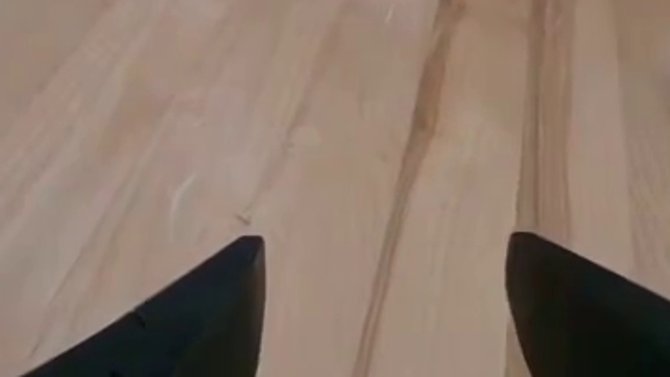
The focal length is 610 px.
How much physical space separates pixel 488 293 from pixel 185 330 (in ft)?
0.52

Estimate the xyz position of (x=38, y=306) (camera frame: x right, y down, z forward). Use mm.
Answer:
(-89, 35, 183)

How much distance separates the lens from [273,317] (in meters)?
0.19

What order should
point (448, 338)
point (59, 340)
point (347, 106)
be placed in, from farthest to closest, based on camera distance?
point (347, 106)
point (448, 338)
point (59, 340)

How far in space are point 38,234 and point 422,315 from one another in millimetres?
128

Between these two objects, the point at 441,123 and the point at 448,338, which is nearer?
the point at 448,338

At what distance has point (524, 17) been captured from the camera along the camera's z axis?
0.31 metres

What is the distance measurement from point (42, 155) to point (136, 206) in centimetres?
4.0

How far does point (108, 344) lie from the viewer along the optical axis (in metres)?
0.07

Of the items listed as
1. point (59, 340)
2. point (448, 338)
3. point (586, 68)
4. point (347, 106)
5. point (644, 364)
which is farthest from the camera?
point (586, 68)

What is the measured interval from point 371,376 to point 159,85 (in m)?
0.14

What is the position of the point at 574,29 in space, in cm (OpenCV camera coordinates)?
(12.4, -8.2, 31.2)

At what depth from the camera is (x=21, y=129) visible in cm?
21.8

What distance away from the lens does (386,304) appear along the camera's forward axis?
0.20m

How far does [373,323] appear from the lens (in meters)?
0.20

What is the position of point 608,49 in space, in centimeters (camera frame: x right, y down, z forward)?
(13.8, -7.0, 30.6)

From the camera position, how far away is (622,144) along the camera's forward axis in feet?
0.88

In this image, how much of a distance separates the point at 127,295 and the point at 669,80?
0.883ft

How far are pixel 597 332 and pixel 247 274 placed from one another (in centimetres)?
4.9

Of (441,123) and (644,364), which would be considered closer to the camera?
(644,364)

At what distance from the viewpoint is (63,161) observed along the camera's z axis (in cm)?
21.3

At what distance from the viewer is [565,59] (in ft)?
0.97
